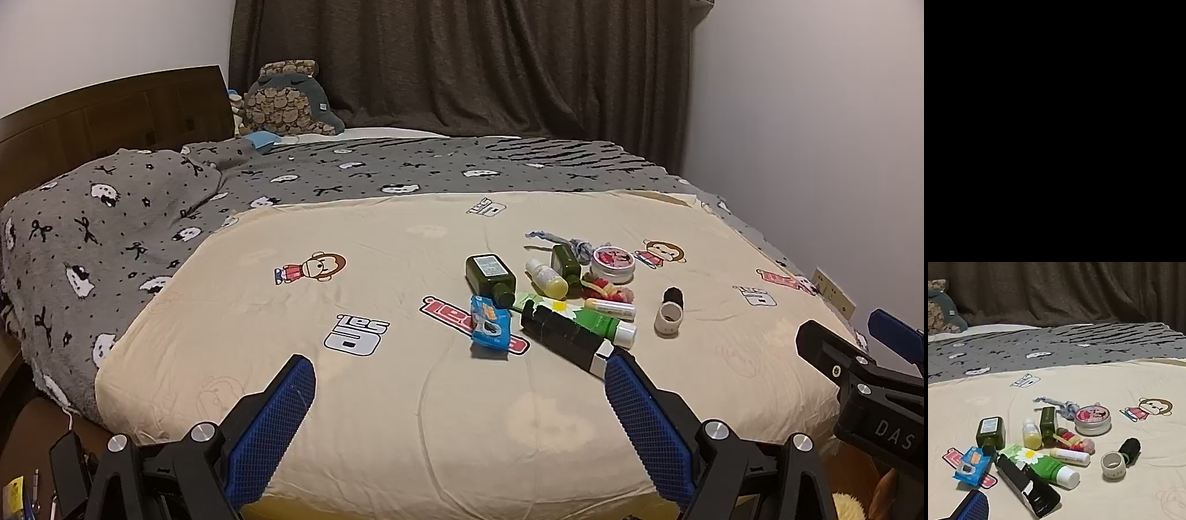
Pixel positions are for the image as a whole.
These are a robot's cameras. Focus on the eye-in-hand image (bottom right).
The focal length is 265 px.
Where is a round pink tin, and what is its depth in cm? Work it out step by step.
Location: (1092, 419)
Edges: (1074, 423), (1111, 418)
Span in the image = √((1111 − 1074)² + (423 − 418)²) = 37 px
Physical span ≈ 6.7 cm
Depth = focal length × physical span / span in the image = 265 × 6.7 / 37 = 48.0 cm
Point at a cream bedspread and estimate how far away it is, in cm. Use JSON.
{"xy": [1181, 471], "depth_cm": 37.8}
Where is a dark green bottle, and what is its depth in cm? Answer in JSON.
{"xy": [989, 432], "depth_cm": 43.3}
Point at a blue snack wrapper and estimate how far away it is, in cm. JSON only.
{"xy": [972, 466], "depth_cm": 37.9}
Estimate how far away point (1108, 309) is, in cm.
165.4
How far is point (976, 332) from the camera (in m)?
1.522
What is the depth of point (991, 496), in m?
0.349
